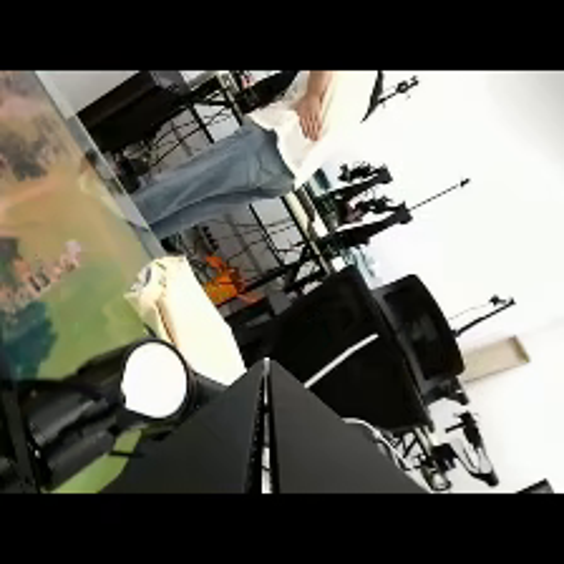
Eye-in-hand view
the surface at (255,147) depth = 195 cm
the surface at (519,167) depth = 446 cm
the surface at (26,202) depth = 84 cm
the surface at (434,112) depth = 437 cm
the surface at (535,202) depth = 454 cm
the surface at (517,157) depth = 443 cm
